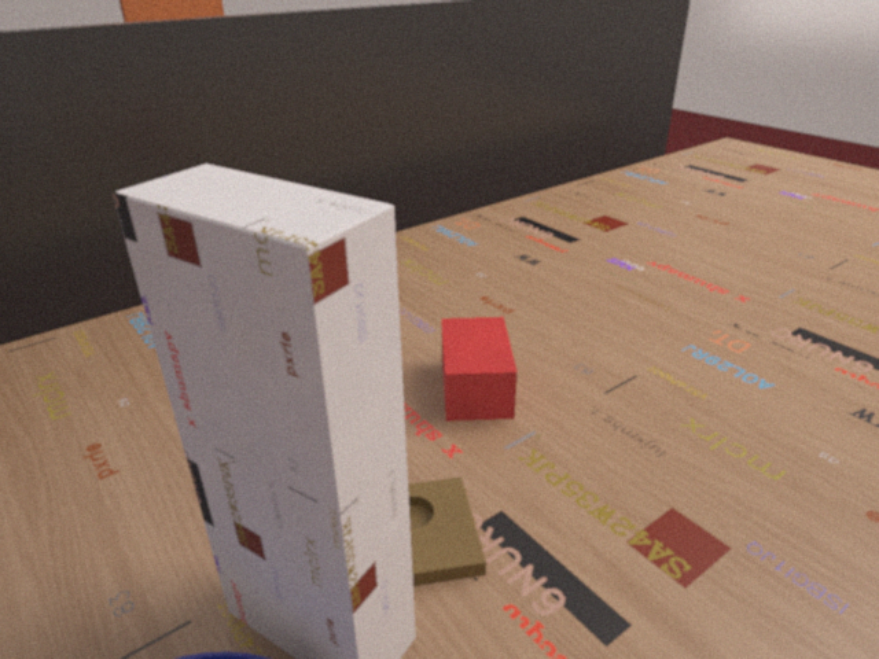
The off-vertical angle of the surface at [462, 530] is 90°.
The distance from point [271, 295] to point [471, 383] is 0.261 meters.
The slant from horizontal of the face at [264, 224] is 0°.
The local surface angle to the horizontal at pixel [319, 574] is 90°.
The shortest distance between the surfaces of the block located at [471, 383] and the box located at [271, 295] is 0.147 meters.
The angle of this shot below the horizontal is 31°.
